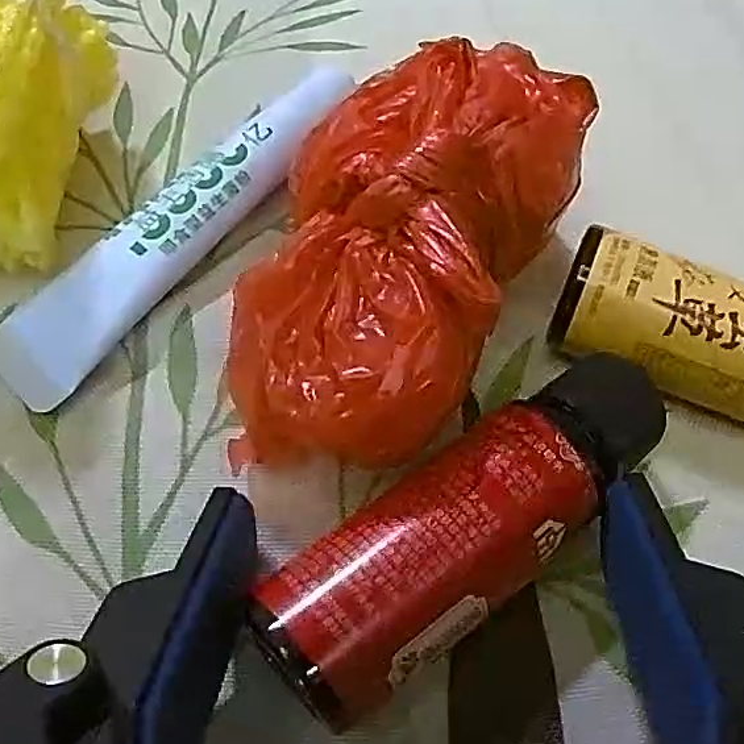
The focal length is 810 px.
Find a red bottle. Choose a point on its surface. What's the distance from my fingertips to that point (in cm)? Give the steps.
Where the fingertips would meet: pixel (426, 516), depth ≈ 13.1 cm
Red bottle: pixel (383, 594), depth ≈ 10.1 cm
Ahead = object depth − fingertip depth = 10.1 − 13.1 = -3.0 cm
Right of the fingertips ≈ -0.5 cm
Down from the fingertips ≈ 0.3 cm
Distance = √(ahead² + right² + down²) = √((-3.0)² + (-0.5)² + 0.3²) = 3.1 cm
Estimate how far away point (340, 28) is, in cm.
21.2
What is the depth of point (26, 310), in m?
0.142
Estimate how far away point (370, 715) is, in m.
0.109
